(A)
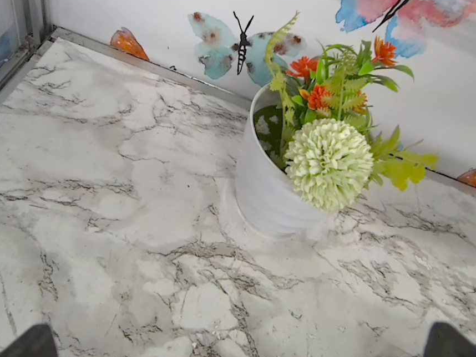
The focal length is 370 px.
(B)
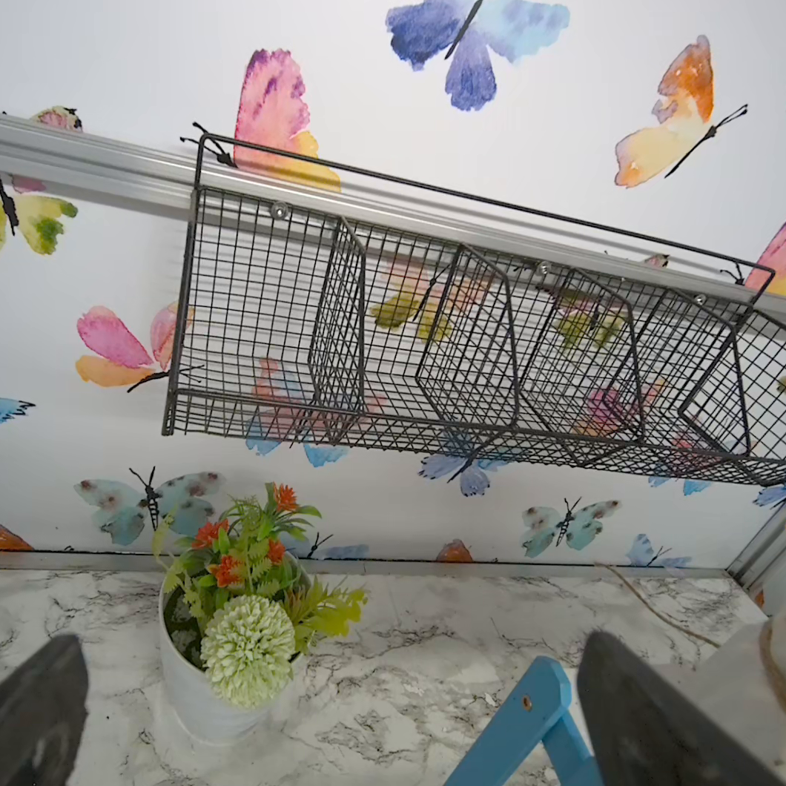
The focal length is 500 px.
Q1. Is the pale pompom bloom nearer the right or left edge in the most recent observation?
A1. left

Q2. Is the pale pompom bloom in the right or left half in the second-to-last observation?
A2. right

